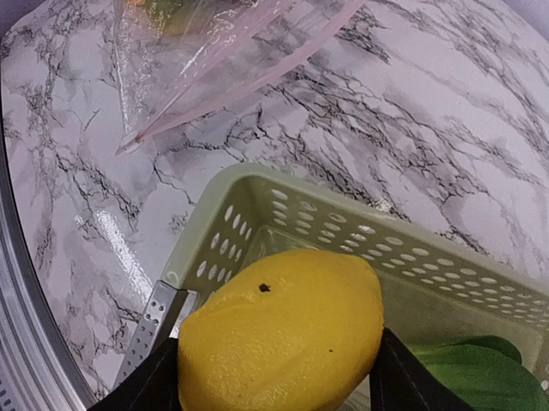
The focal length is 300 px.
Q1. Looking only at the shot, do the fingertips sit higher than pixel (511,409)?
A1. Yes.

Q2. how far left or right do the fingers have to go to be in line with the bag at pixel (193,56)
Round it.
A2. Roughly 7 centimetres left for the bag at pixel (193,56).

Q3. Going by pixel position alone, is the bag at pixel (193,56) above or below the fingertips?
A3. The bag at pixel (193,56) appears above the fingertips in the picture.

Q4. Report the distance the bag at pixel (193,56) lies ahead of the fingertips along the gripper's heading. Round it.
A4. 24 centimetres from the fingertips.

